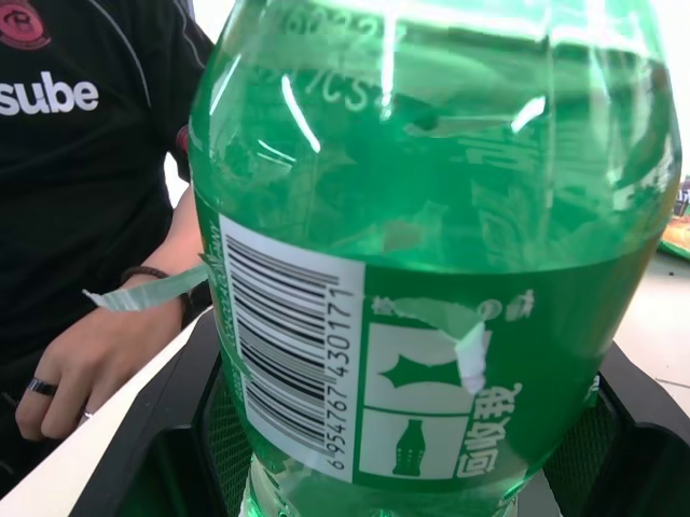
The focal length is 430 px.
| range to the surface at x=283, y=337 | 0.05 metres. |
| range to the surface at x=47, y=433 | 0.34 metres. |
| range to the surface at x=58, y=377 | 0.35 metres. |
